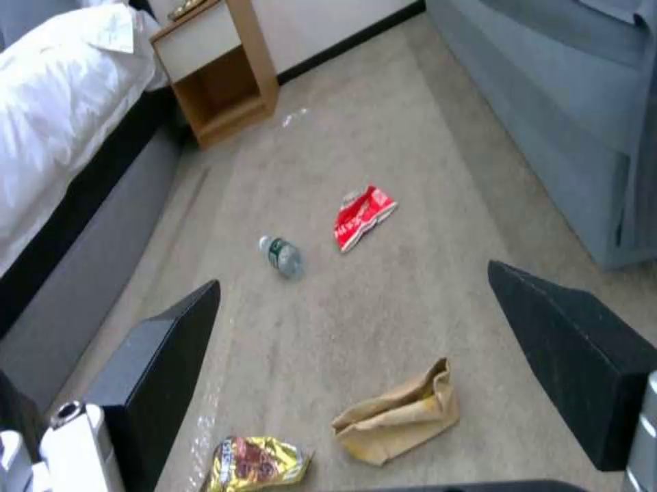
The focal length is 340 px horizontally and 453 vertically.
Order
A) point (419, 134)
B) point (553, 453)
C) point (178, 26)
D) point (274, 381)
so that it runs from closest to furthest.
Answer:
1. point (553, 453)
2. point (274, 381)
3. point (419, 134)
4. point (178, 26)

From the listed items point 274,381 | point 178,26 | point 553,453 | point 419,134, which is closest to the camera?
point 553,453

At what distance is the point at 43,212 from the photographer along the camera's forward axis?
0.91 m

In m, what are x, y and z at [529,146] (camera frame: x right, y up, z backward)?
(0.390, 0.141, -0.655)

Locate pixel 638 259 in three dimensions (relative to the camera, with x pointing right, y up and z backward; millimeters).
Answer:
(465, -19, -506)

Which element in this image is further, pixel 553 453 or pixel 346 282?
pixel 346 282

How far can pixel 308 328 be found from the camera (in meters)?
0.70

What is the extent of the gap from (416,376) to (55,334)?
96.6cm

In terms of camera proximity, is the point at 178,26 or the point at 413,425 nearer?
the point at 413,425

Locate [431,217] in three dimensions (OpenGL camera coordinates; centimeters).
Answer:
(23.0, 4.2, -76.2)

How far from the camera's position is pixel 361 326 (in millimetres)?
652

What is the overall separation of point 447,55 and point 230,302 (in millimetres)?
1026

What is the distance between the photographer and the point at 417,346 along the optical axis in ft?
1.91

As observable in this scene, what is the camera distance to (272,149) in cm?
137.1

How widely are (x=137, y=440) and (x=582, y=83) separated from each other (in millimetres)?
557

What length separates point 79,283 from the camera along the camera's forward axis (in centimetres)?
99.5

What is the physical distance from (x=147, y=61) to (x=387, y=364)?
4.555ft

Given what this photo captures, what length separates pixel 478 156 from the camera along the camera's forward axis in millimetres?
833

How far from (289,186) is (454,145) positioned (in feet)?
1.70

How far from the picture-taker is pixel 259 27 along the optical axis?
68.33 inches

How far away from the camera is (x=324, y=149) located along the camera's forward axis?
1.19m

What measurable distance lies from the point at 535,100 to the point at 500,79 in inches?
6.43

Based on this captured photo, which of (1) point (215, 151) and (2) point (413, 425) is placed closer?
(2) point (413, 425)
